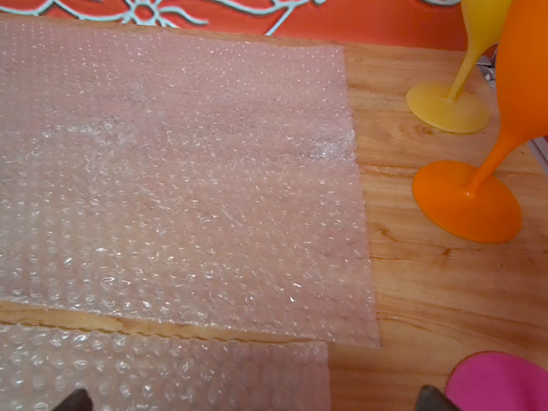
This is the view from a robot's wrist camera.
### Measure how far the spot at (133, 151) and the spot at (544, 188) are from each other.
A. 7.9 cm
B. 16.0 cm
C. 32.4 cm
C.

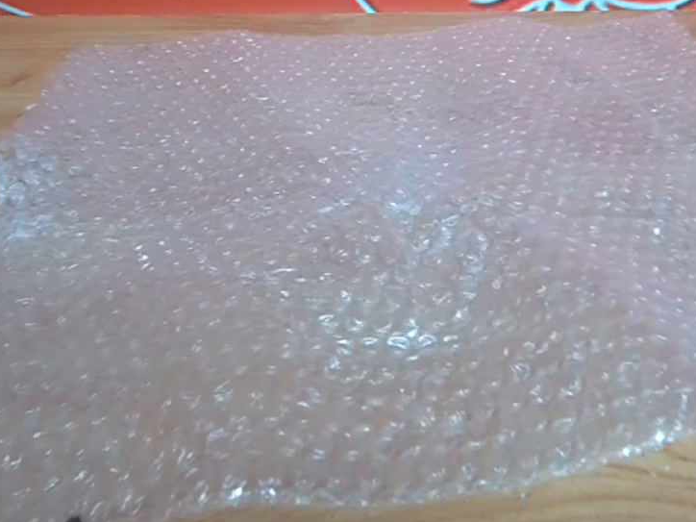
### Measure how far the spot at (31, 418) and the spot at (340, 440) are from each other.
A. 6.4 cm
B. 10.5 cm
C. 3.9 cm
B.

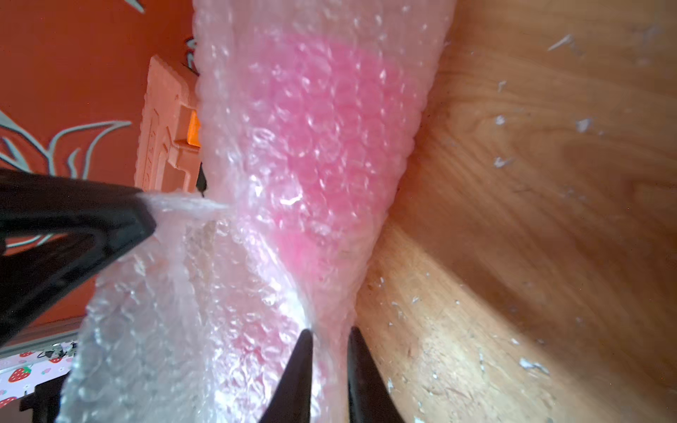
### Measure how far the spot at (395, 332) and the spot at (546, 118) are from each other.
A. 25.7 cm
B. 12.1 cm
B.

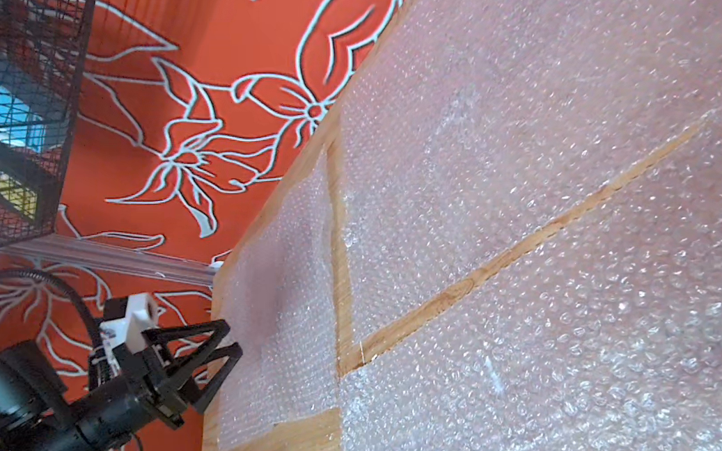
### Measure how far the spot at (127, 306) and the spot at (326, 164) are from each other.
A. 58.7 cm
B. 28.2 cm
B.

